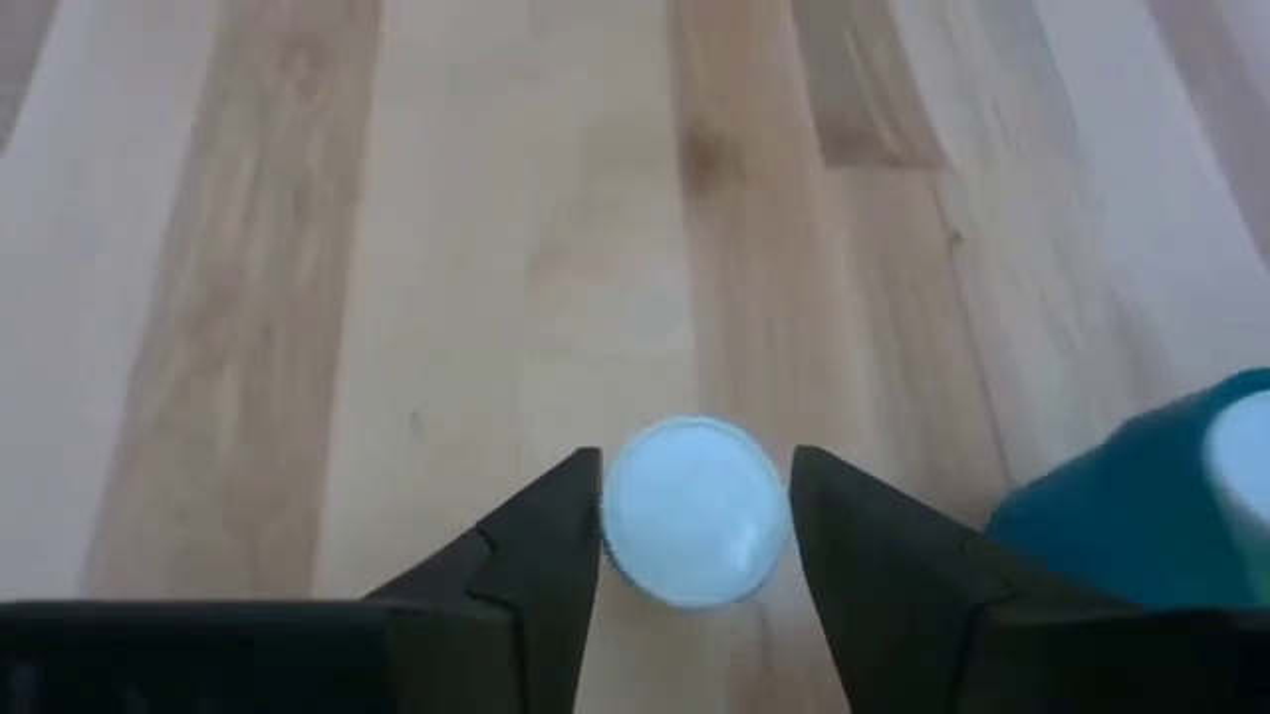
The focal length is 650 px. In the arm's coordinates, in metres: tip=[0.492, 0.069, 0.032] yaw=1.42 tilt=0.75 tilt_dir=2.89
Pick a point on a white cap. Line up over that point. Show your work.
White cap: at (695, 504)
Spot straight below the gripper: (703, 470)
Gap right in the picture ~ -0.003 m
Gap up in the picture ~ -0.008 m
Picture right, in the arm's axes = (cos(yaw), sin(yaw)) = (cos(1.42), sin(1.42)) = (0.150, 0.989)
Picture up, in the arm's axes = (-sin(yaw), cos(yaw)) = (-0.989, 0.150)
Move = gap right * picture right + gap up * picture up = -0.003 * (0.150, 0.989) + (-0.008) * (-0.989, 0.150) = (0.007, -0.004) m
Target = tip + move = (0.492, 0.069) + (0.007, -0.004) = (0.499, 0.065) m
Distance to move = sqrt(0.007**2 + (-0.004)**2) = 0.008 m
Lined up before the move (within 0.02 m)? 0.008 < 0.02, so yes
